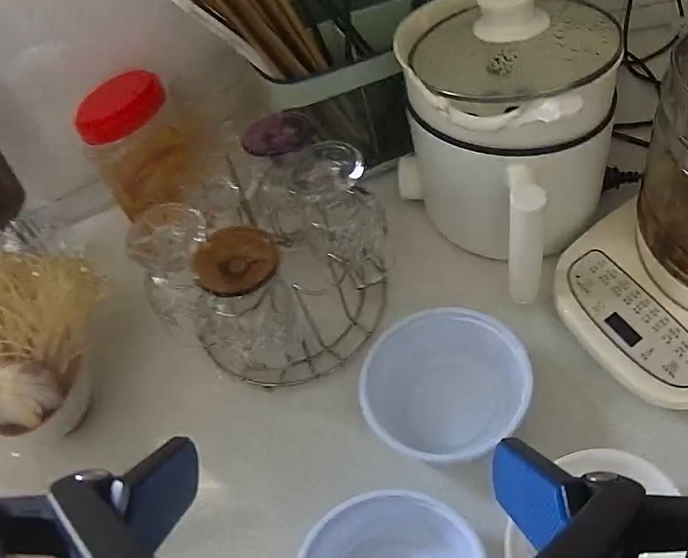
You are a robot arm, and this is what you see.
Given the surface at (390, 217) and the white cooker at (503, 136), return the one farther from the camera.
The surface at (390, 217), I'd say.
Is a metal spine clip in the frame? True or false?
False.
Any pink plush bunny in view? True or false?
False.
